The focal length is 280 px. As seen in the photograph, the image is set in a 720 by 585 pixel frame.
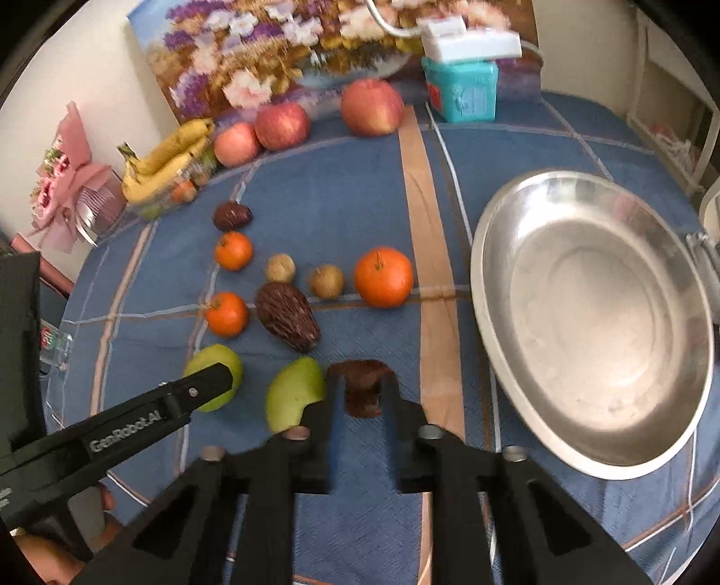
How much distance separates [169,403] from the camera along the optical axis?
0.271 ft

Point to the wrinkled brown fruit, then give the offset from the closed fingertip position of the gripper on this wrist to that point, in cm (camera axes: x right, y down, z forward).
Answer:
(360, 387), offset (0.0, 0.1, 0.0)

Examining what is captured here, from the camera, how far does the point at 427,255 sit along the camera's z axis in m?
0.19

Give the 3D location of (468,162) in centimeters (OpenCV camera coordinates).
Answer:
(10.4, -13.9, 22.1)

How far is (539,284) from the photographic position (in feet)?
0.53

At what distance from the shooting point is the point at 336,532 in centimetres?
12.7

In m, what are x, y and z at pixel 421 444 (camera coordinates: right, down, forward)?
(0.019, 0.041, 0.075)

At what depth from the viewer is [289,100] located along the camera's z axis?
1.022 ft

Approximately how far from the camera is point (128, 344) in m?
0.25

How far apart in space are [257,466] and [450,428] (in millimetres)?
115

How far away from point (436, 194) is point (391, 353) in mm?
138

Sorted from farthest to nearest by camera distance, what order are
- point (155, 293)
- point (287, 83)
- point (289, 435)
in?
point (287, 83) > point (155, 293) > point (289, 435)

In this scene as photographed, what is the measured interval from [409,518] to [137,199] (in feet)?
1.69

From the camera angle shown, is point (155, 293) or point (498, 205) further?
point (155, 293)

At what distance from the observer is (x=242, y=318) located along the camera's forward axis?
7.83 inches

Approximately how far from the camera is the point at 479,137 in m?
0.24

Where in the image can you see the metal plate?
(491, 288)

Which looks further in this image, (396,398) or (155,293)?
(155,293)

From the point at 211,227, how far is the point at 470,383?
1.014ft
